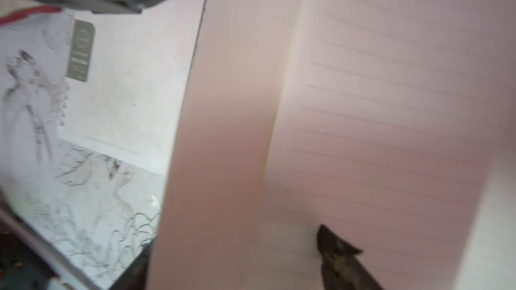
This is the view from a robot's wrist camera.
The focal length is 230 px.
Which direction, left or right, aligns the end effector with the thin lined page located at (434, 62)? right
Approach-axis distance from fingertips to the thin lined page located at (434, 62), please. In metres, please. 0.032
